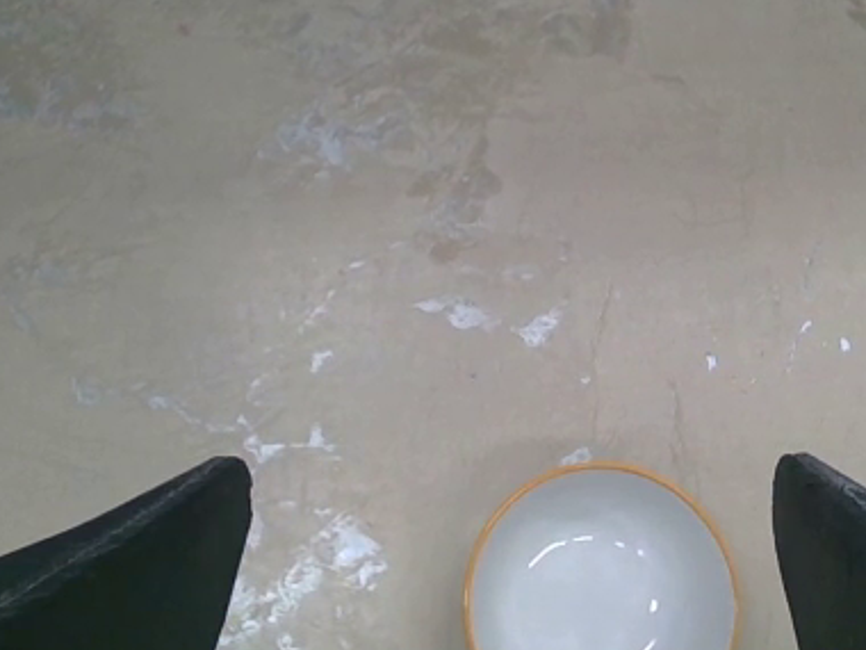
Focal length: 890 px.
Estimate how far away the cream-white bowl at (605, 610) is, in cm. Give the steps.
Real size ≈ 11.2 cm
Opposite edges: (466, 608), (739, 608)
Size in pixels = 739 - 466 = 273 px
Distance from the camera = focal length * real size / size in pixels = 890 * 11.2 / 273 = 36.5 cm
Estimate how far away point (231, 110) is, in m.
0.463
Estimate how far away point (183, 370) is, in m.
0.419
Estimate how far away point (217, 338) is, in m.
0.425
